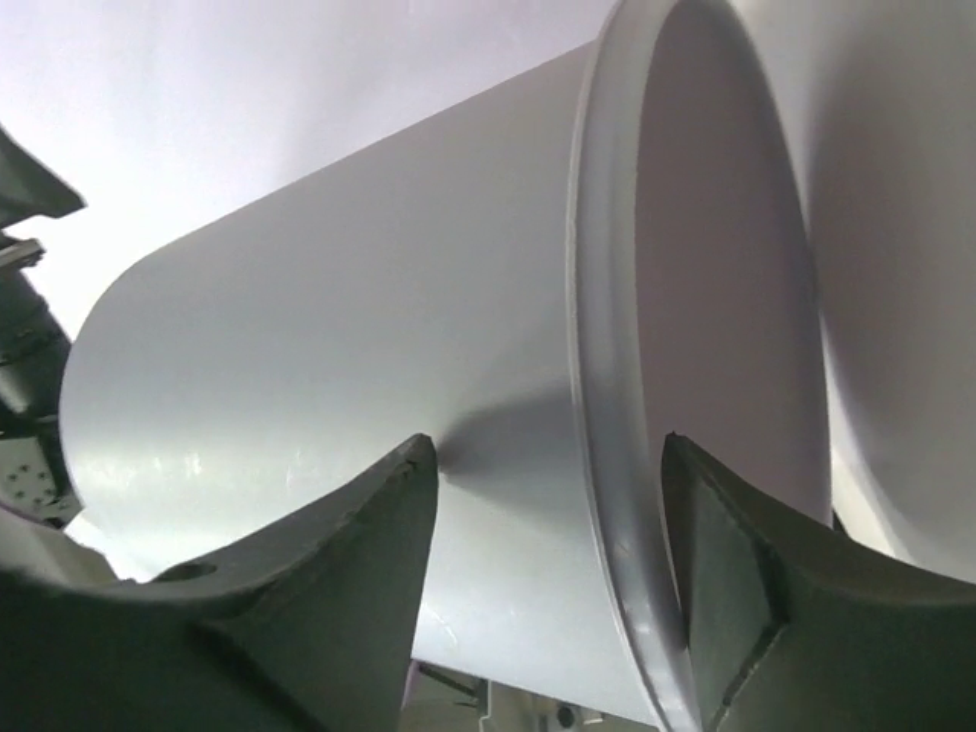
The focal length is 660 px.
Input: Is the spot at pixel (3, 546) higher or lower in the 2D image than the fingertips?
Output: In the 2D image, the spot at pixel (3, 546) appears lower than the fingertips.
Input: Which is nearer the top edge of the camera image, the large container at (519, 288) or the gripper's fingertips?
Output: The large container at (519, 288) is closer to the top edge than the gripper's fingertips.
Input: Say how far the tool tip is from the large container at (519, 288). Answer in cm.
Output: Something like 3.9 centimeters.
